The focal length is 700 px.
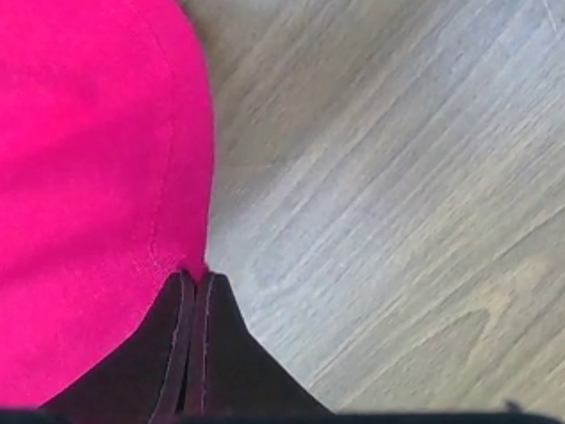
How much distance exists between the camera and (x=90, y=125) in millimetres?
253

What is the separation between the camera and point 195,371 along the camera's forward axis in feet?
0.308

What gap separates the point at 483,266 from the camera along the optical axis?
0.900 feet

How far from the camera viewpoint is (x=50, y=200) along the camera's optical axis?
0.262m

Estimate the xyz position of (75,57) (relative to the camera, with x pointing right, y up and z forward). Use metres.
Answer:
(-0.075, 0.056, 0.248)

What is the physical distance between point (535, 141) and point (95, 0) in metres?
0.165

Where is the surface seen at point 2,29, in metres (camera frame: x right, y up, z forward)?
(-0.102, 0.066, 0.246)

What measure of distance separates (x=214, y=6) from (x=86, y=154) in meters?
0.072

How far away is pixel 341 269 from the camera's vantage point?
0.913 feet

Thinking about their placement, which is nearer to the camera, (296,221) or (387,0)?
(387,0)

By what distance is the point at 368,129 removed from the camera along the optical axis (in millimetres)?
257

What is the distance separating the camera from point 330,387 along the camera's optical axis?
11.79 inches

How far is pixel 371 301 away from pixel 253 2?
12.4cm

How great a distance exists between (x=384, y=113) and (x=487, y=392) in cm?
12.7

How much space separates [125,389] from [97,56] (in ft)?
0.610

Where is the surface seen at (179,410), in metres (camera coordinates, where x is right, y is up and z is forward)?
(-0.012, -0.023, 0.082)

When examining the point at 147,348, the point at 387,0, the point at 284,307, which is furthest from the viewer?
the point at 284,307

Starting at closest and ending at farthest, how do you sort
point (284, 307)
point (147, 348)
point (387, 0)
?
point (147, 348)
point (387, 0)
point (284, 307)

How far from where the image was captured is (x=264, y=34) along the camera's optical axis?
9.67 inches

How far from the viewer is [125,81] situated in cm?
25.0

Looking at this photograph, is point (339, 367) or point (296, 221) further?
point (339, 367)

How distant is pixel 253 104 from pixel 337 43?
1.45 inches

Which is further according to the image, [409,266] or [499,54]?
[409,266]
